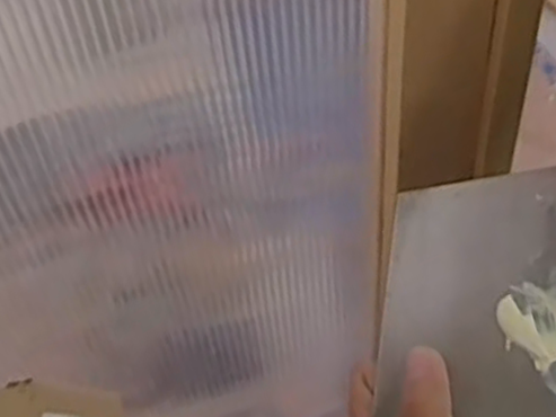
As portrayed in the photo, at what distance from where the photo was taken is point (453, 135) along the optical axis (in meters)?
0.48

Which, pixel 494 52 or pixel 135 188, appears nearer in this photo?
pixel 494 52

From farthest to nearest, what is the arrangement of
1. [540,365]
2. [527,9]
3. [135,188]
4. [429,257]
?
[135,188], [527,9], [429,257], [540,365]

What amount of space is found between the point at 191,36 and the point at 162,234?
14.17 inches

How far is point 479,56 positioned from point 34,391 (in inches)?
12.70

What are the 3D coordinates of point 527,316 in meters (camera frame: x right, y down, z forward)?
(0.102, 0.044, 0.342)

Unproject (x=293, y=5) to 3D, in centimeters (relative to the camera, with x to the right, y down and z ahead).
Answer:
(4.2, -54.4, 223.7)

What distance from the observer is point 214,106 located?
1259mm

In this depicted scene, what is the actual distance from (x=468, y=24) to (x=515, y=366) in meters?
0.18

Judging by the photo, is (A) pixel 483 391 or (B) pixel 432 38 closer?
(A) pixel 483 391

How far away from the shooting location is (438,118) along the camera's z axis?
467mm

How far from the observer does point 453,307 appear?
1.163 feet

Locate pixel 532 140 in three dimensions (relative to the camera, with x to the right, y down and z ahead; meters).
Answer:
(0.719, -0.193, 2.340)

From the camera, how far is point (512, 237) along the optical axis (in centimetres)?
36.0

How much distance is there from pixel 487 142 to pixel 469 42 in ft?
0.25

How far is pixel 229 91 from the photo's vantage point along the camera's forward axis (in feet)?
4.16

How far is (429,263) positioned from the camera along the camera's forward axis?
0.37 m

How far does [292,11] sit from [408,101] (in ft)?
5.96

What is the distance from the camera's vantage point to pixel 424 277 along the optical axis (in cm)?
36.5

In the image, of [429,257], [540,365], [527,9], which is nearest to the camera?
[540,365]

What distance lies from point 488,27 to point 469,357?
0.18m

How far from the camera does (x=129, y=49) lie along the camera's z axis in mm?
1267

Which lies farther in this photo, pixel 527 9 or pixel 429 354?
pixel 527 9
